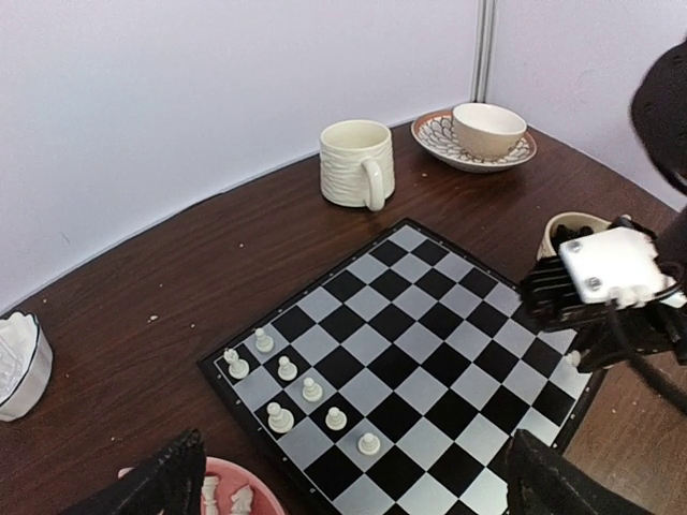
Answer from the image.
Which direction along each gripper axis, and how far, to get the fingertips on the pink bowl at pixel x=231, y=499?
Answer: left 91 mm, down 158 mm and forward 64 mm
